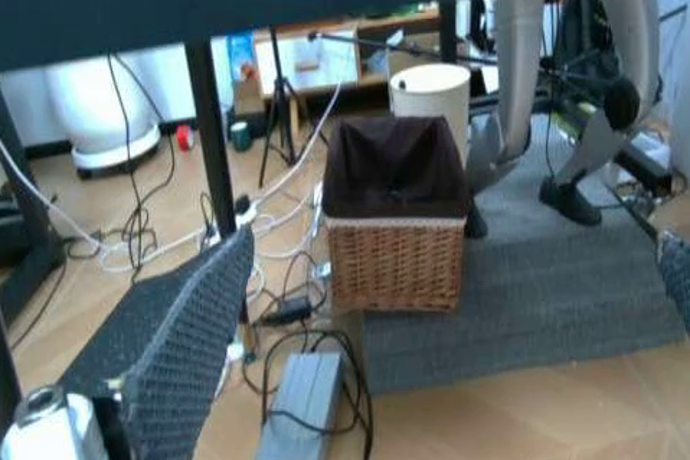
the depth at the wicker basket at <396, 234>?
That's 1010mm.
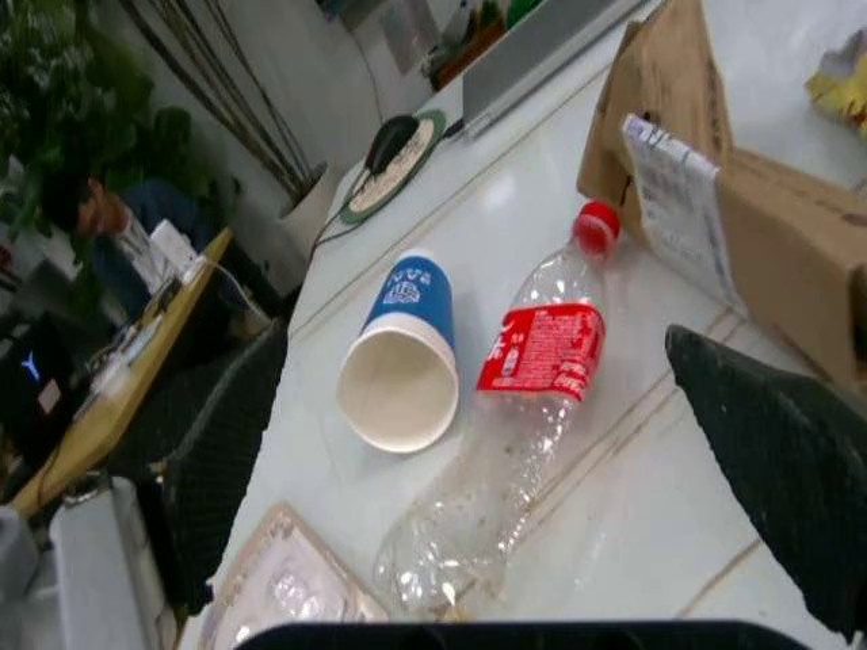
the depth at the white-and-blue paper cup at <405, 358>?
That's 328mm.
